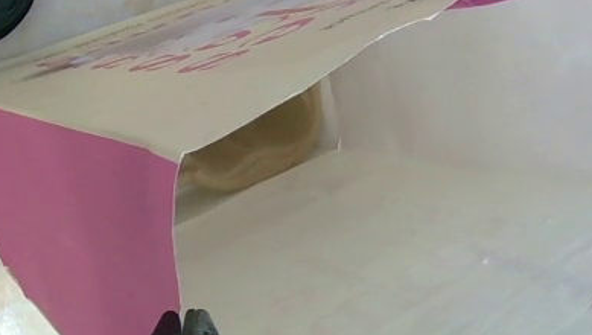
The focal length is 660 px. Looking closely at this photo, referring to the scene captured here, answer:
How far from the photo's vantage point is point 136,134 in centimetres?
13.1

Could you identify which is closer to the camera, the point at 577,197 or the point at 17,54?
the point at 577,197

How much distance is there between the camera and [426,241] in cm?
31.0

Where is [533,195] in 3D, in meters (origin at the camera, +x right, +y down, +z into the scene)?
(0.105, 0.014, 0.317)

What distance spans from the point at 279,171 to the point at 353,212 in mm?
93

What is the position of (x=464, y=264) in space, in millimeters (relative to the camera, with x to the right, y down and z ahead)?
(70, 41, 288)

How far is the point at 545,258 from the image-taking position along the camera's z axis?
0.280 m

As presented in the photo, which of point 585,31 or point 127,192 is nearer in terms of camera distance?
point 127,192

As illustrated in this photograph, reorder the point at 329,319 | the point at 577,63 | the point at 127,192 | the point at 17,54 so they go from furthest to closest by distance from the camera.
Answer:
the point at 17,54 > the point at 577,63 > the point at 329,319 > the point at 127,192

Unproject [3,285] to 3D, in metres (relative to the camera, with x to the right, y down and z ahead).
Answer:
(-0.174, 0.070, 0.367)

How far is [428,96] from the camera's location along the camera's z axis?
13.87 inches

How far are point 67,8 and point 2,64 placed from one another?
0.177ft

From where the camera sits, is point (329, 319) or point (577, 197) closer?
point (329, 319)

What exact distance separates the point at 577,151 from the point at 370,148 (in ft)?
0.419

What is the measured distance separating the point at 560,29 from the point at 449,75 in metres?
0.059

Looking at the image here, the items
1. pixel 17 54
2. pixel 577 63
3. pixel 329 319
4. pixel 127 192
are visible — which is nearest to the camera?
pixel 127 192

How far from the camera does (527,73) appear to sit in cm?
30.5

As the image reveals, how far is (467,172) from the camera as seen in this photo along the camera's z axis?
1.142ft

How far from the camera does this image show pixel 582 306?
257 mm

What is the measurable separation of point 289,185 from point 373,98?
71mm

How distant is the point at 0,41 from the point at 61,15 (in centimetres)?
4.0

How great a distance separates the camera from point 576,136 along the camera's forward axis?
30.4 cm

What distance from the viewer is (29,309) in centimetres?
37.6
